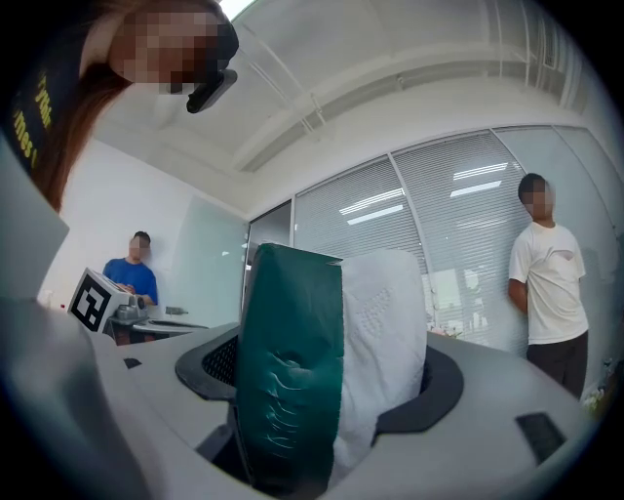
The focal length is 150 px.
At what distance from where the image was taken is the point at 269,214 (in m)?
1.861

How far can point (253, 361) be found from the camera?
0.063 metres

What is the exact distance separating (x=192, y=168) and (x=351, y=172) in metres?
2.096

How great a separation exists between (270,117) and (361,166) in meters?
1.546

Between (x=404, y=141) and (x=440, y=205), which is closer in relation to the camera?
(x=440, y=205)

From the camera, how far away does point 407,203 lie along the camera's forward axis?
36.87 inches

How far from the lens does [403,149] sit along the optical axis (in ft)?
3.373

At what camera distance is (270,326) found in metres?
0.068

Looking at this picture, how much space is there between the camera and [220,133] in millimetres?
1677

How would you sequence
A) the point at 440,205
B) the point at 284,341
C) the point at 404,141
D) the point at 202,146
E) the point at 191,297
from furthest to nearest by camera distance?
the point at 202,146 > the point at 191,297 > the point at 404,141 > the point at 440,205 > the point at 284,341

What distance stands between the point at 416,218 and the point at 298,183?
1301 millimetres

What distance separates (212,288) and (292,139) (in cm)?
237.7

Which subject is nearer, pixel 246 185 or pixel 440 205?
pixel 440 205

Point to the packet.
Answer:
(311, 382)

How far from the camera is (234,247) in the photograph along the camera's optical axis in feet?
5.898

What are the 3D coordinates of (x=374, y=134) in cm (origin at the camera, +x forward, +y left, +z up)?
(125.8, -65.6, 121.5)

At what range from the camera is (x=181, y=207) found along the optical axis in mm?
1276

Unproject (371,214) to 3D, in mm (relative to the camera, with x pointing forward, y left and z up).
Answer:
(1078, -457, 269)
